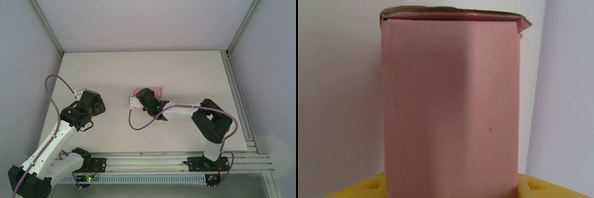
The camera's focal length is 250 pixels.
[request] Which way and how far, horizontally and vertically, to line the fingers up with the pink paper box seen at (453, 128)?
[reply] 1 mm right and 33 mm up
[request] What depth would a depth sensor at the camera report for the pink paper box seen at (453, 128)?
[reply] 69 mm
